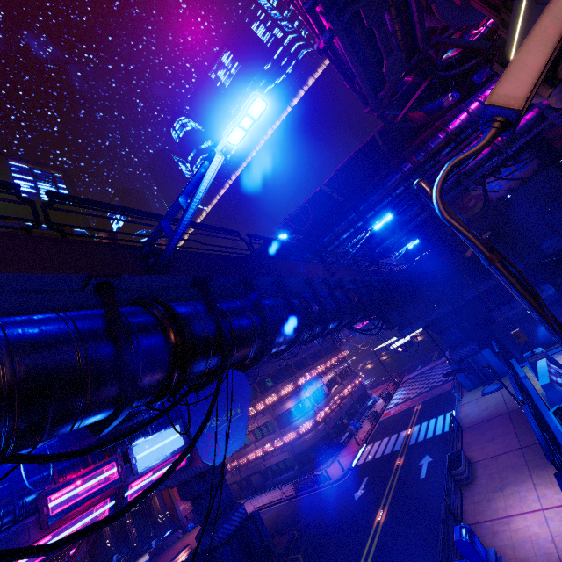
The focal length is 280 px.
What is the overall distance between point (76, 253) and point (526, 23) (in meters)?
9.78

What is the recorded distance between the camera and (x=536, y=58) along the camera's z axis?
5.41ft

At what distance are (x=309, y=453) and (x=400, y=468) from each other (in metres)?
14.4

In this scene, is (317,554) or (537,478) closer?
(537,478)

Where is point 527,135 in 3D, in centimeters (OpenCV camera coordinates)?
(1474, -870, 1681)

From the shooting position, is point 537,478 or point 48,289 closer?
point 48,289

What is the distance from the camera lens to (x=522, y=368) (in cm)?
1379

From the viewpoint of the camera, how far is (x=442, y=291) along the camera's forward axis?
29.0 m

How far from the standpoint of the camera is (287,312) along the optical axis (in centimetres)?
806

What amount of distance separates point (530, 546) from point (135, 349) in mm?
15811

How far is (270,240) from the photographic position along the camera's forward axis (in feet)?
33.6

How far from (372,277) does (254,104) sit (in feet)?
48.7

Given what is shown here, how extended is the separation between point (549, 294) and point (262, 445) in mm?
34647

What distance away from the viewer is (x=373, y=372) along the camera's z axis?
247ft

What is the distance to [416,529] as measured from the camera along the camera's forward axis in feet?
49.0

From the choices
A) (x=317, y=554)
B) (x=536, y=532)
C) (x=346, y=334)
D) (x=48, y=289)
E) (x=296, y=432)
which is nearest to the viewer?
(x=48, y=289)

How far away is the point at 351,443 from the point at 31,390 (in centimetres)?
3706

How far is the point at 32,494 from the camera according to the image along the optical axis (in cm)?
1317

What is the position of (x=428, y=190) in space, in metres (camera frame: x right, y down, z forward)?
(1.13, -0.69, 2.15)

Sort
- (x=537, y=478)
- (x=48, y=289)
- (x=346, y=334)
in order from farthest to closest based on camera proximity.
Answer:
(x=346, y=334), (x=537, y=478), (x=48, y=289)

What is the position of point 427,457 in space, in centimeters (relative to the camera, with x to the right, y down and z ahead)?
(1094, 1324, 2103)

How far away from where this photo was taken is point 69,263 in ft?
13.0

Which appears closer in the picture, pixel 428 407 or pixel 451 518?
pixel 451 518
